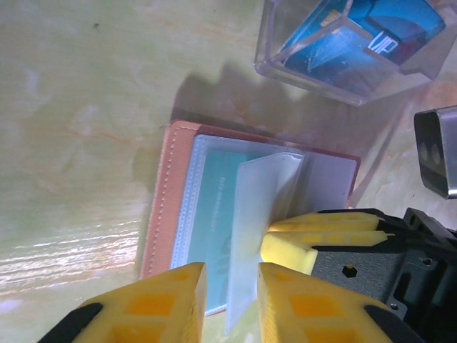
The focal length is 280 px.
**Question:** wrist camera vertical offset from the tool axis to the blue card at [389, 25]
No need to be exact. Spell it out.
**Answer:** Up by seven centimetres

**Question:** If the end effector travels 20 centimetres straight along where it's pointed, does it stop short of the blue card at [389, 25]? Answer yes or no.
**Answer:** No

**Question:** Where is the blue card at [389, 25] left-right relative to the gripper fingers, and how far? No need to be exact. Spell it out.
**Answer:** Right by eight centimetres

